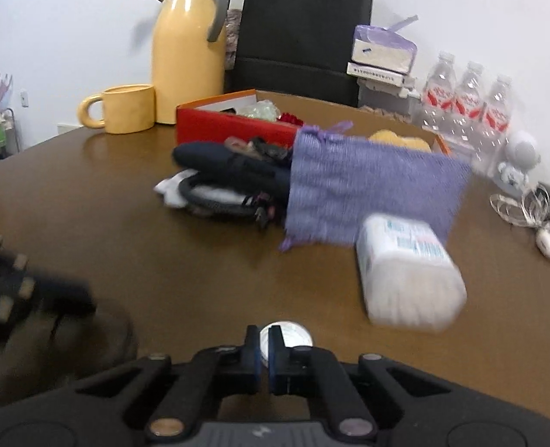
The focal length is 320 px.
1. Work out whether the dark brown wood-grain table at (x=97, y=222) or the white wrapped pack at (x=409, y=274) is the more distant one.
the dark brown wood-grain table
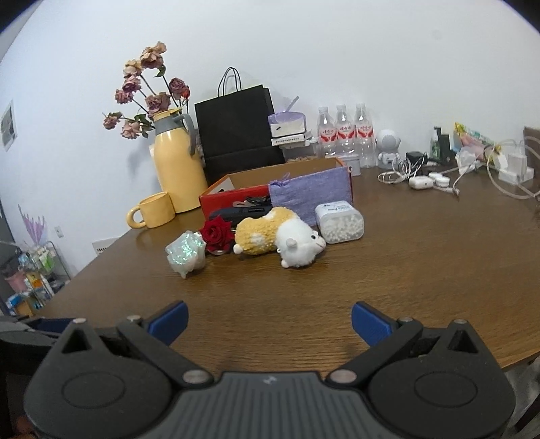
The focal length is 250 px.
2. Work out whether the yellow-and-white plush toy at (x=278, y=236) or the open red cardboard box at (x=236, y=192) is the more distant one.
the open red cardboard box
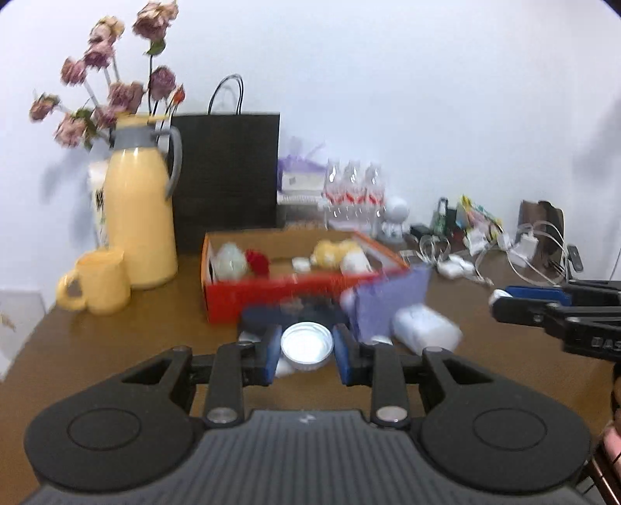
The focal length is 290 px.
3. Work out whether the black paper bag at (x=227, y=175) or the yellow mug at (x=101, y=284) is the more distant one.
the black paper bag
